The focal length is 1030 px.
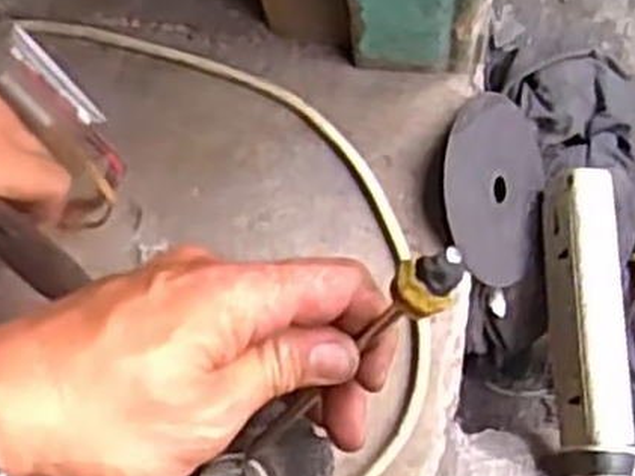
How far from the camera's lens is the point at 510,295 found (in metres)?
0.580

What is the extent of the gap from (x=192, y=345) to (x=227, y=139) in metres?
0.240

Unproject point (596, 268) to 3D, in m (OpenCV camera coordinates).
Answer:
(0.150, 0.017, 0.538)

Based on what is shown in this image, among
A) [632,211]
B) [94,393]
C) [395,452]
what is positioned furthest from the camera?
[632,211]

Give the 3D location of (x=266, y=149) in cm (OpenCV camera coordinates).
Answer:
(-2.6, -4.6, 54.8)

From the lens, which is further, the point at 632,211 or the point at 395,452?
the point at 632,211

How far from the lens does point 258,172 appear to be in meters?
0.547

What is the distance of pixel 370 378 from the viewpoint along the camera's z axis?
0.363 m

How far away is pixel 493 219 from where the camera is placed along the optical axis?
0.555m

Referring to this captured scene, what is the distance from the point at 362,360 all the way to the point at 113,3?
11.05 inches

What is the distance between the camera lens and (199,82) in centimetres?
55.6

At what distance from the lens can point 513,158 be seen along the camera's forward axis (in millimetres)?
568

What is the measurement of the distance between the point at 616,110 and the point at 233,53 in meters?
0.235

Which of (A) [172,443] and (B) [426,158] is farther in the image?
(B) [426,158]

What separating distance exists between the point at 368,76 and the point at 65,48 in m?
0.158

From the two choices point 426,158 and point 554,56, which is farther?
point 554,56

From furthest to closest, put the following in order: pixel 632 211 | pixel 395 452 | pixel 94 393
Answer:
pixel 632 211, pixel 395 452, pixel 94 393

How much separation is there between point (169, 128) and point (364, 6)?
0.461 feet

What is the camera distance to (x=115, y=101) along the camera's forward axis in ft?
1.827

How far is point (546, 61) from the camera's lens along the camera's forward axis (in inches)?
23.70

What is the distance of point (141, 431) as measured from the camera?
1.061 ft

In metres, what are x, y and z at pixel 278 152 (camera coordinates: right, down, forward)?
(-0.019, -0.045, 0.547)

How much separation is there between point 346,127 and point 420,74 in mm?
49
